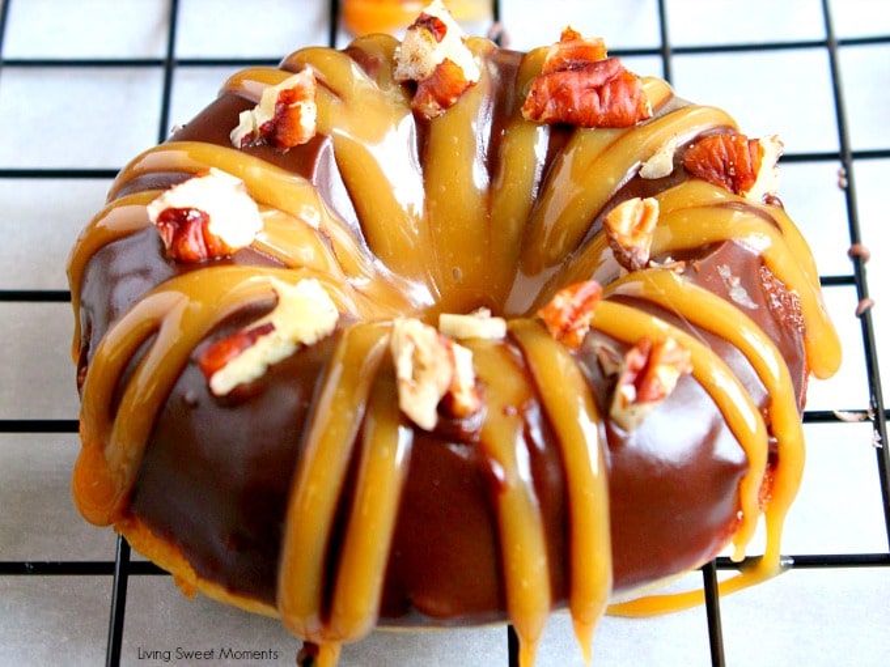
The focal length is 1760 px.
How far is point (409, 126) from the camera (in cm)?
21.1
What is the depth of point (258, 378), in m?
0.184
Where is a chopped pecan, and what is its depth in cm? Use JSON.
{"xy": [270, 336], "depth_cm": 18.4}
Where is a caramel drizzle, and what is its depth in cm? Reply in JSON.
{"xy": [330, 489], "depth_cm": 17.9}
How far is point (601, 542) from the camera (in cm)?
18.2
